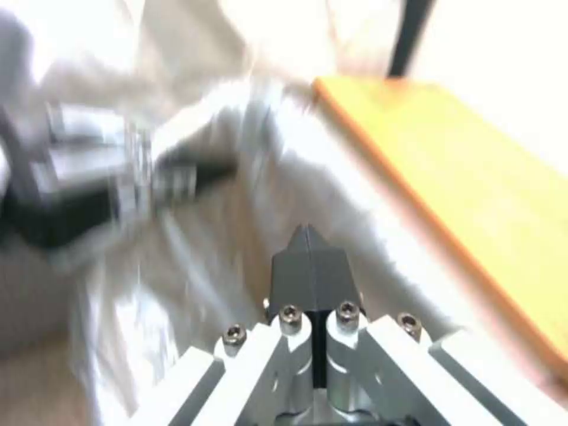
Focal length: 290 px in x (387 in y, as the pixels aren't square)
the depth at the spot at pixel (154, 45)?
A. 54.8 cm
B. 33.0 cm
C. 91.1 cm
B. 33.0 cm
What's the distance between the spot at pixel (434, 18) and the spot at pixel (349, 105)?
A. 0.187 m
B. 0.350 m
B. 0.350 m
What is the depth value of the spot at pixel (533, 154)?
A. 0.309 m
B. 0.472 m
B. 0.472 m
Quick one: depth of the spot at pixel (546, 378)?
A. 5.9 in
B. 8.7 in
B. 8.7 in
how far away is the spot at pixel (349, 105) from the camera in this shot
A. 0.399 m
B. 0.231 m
A. 0.399 m
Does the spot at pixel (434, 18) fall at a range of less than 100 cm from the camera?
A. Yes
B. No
A. Yes
